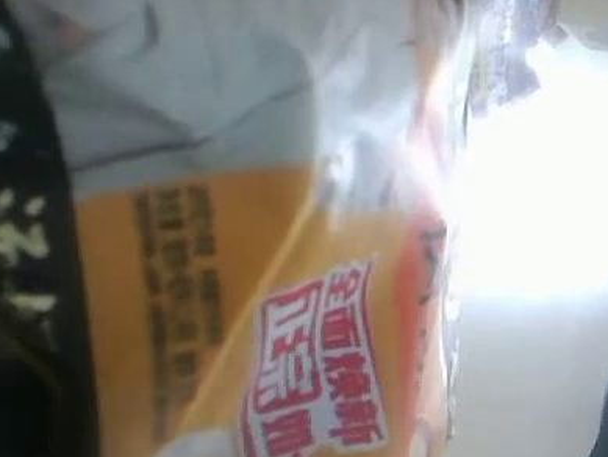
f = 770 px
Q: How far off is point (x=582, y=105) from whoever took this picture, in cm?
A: 45
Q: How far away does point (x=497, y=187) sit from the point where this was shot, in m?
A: 0.33
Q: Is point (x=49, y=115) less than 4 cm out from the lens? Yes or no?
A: No.
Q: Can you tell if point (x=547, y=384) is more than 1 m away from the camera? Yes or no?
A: No.
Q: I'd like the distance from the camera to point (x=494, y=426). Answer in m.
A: 0.41
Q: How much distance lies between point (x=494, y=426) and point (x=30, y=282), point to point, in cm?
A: 36
